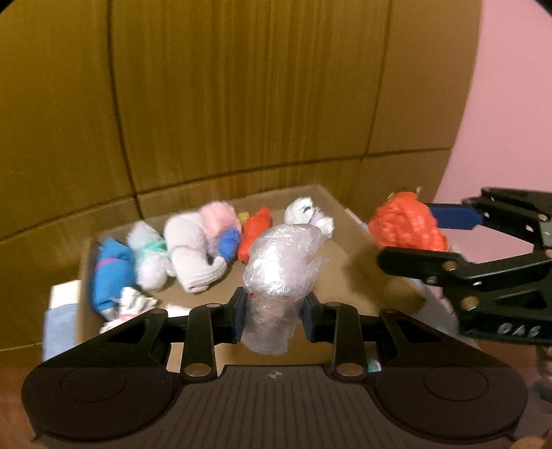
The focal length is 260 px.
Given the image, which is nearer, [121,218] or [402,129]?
[121,218]

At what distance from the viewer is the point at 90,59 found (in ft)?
0.487

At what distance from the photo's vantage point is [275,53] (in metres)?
0.228

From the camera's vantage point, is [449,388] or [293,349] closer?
[449,388]

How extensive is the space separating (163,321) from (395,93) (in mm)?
412

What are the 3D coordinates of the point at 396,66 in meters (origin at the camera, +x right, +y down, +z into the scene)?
(0.180, -0.244, 0.293)

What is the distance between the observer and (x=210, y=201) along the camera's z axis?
1.028ft

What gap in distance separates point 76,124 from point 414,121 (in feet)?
1.643

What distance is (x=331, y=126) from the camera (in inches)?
12.66

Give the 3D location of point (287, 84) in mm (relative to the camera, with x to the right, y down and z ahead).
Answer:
(13, -166, 258)

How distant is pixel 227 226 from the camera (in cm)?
28.4

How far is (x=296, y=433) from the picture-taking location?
38 millimetres

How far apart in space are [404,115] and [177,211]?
38.5 cm

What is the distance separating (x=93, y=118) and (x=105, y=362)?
24.0 cm

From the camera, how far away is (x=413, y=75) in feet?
1.030

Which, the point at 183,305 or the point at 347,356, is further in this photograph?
the point at 183,305

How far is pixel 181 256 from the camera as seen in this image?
0.818 ft

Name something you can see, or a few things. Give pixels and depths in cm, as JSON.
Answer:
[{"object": "rolled blue cloth", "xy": [112, 273], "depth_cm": 21.8}, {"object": "beige ribbed rolled sock", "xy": [193, 256], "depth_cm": 24.9}, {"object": "small white plush toy", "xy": [307, 212], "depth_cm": 32.4}, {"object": "open brown cardboard box", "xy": [345, 263], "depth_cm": 30.3}]
